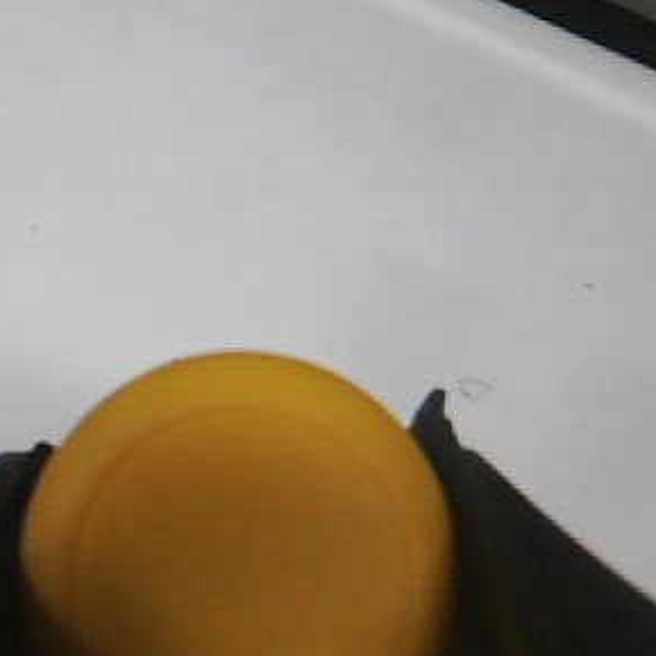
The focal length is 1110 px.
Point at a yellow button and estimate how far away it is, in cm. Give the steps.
Pixel: (237, 536)
Edges: (26, 582), (450, 582)
Apparent span = 450 − 26 = 424 px
True span ≈ 3.9 cm
Distance = focal length × true span / apparent span = 1110 × 3.9 / 424 = 10.2 cm
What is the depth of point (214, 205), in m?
0.323
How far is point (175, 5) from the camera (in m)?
0.338
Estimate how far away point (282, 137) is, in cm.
33.0
